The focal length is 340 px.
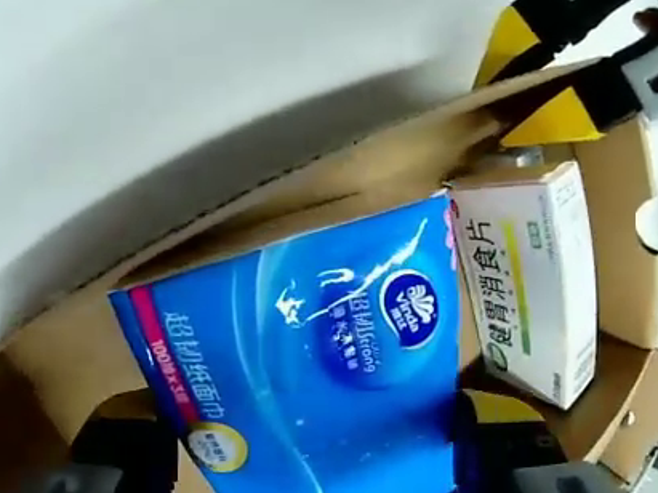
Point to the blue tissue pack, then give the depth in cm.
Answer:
(317, 389), 8.0 cm

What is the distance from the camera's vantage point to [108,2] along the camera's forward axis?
99 mm

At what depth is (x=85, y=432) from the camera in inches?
2.50

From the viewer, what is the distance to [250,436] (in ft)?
0.251

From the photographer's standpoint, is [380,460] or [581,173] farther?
[581,173]

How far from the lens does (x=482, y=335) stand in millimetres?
171

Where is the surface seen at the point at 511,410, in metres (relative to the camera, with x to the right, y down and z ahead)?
(0.056, 0.049, 0.082)

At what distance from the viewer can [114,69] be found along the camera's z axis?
10.7 cm

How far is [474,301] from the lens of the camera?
0.167m

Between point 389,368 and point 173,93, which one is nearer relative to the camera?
point 389,368

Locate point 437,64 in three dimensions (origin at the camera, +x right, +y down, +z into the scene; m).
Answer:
(0.061, -0.098, 0.158)

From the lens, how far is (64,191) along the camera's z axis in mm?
105

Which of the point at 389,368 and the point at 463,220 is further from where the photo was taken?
the point at 463,220

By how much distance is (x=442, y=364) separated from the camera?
93 millimetres

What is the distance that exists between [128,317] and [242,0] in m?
0.141

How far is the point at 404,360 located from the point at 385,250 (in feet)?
0.103

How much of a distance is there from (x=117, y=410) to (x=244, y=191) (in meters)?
0.094

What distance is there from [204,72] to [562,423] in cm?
23.2
